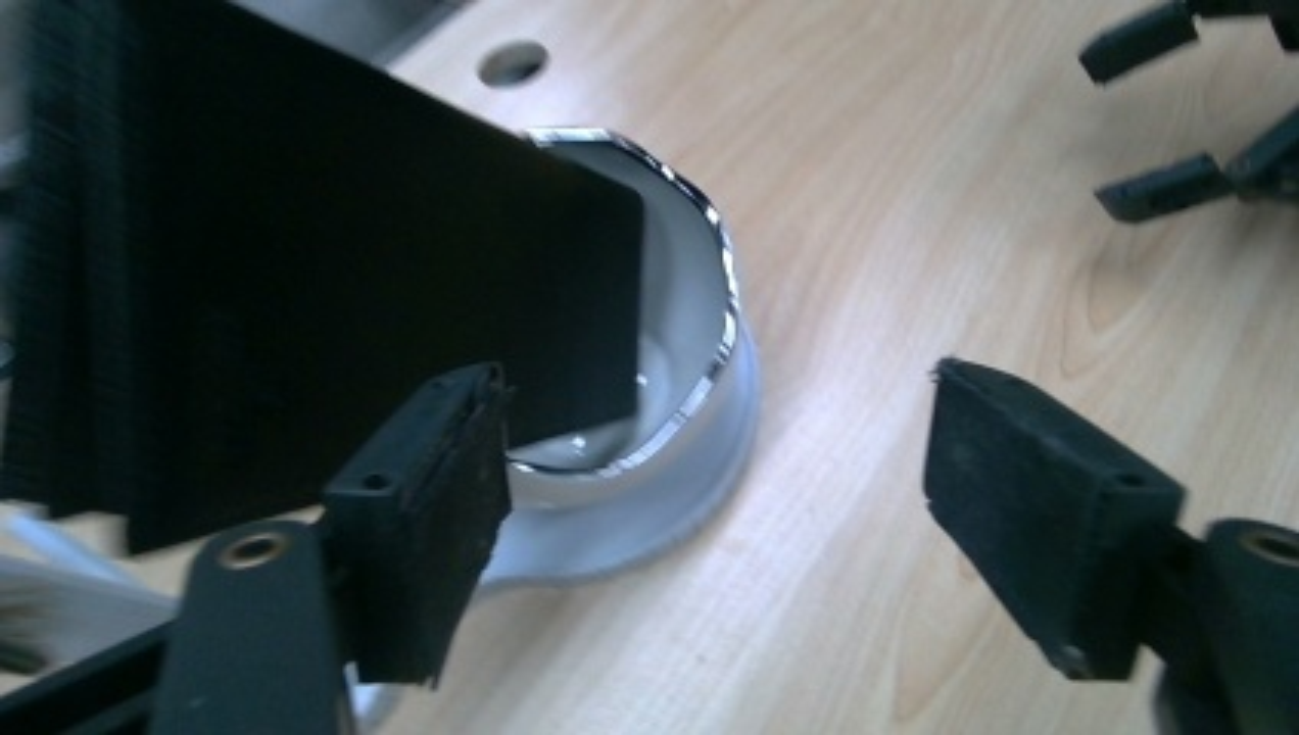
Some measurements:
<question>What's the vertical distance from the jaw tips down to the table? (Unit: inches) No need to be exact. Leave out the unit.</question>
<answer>6</answer>
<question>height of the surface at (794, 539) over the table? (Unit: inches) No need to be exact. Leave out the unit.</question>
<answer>0</answer>
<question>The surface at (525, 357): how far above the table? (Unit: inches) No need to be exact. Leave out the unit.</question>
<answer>4</answer>
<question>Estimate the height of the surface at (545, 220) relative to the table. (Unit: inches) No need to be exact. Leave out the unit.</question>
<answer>4</answer>
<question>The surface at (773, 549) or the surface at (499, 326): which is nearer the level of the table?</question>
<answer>surface at (773, 549)</answer>
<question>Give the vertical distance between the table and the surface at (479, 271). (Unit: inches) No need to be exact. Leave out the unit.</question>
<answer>5</answer>
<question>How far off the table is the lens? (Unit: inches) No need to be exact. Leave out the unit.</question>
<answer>10</answer>
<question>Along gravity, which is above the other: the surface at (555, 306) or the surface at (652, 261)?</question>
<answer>surface at (555, 306)</answer>
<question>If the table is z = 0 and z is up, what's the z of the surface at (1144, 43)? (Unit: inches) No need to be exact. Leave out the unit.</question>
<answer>2</answer>
